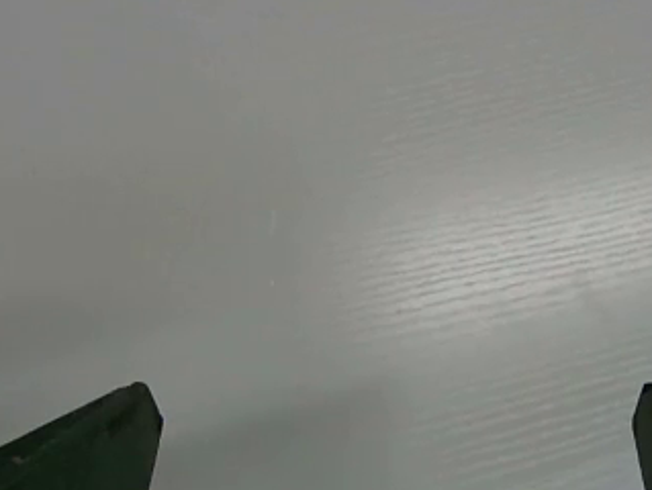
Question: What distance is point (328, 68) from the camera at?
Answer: ~0.288m

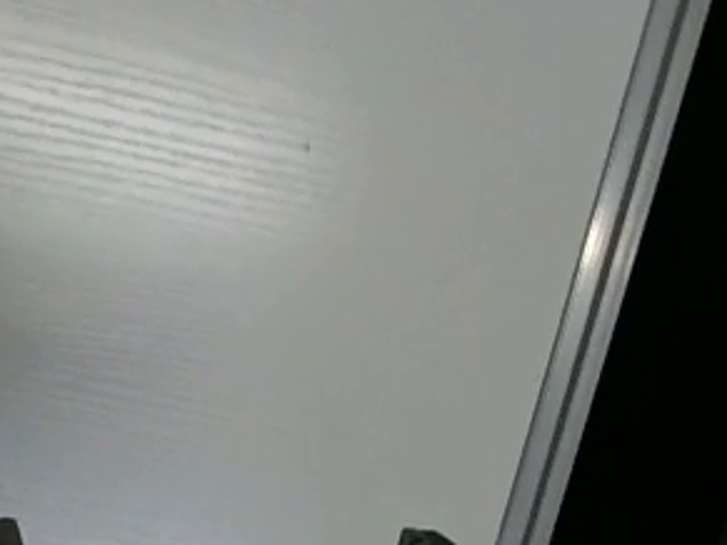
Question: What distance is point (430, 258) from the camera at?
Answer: ~0.359m

